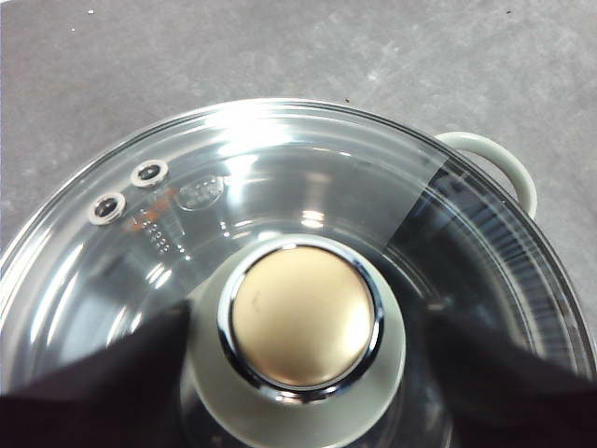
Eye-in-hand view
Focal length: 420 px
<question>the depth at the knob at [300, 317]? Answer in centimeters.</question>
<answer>The camera is 11.4 centimeters from the knob at [300, 317].</answer>
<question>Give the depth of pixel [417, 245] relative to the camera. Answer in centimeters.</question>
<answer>About 22.2 centimeters from the camera.</answer>
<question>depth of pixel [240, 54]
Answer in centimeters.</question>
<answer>Close to 41.5 centimeters.</answer>
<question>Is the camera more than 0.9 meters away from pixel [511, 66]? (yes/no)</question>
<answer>No</answer>
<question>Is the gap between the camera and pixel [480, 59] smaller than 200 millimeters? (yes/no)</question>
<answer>No</answer>
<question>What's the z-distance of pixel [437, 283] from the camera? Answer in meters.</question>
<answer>About 0.220 meters.</answer>
